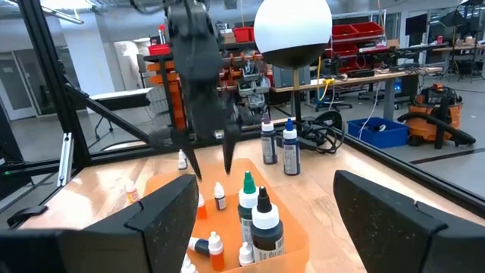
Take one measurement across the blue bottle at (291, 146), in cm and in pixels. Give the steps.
Actual size ≈ 11.4 cm
Opposite edges: (291, 120), (291, 174)
Apparent size = 174 − 120 = 54 px
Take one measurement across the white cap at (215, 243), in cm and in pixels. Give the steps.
Actual size ≈ 2.5 cm
Opposite edges: (215, 232), (215, 254)
Apparent size = 254 − 232 = 22 px
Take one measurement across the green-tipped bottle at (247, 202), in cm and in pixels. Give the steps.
Actual size ≈ 8.3 cm
Opposite edges: (245, 241), (249, 171)
Apparent size = √((249 − 245)² + (241 − 171)²) = 70 px
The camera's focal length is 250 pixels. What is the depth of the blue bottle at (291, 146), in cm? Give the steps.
Depth = focal length × actual size ÷ apparent size = 250 × 11.4 ÷ 54 = 52.8 cm
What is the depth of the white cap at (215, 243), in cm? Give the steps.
Depth = focal length × actual size ÷ apparent size = 250 × 2.5 ÷ 22 = 28.4 cm
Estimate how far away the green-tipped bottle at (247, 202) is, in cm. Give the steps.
Depth = focal length × actual size ÷ apparent size = 250 × 8.3 ÷ 70 = 29.6 cm
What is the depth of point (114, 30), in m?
4.36
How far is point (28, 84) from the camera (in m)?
4.08
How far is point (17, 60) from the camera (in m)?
3.97
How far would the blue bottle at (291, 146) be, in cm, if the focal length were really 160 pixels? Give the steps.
Depth = focal length × actual size ÷ apparent size = 160 × 11.4 ÷ 54 = 33.8 cm
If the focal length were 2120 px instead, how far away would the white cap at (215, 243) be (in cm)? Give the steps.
Depth = focal length × actual size ÷ apparent size = 2120 × 2.5 ÷ 22 = 240.9 cm
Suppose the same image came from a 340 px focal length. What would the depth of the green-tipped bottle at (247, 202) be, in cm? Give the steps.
Depth = focal length × actual size ÷ apparent size = 340 × 8.3 ÷ 70 = 40.3 cm
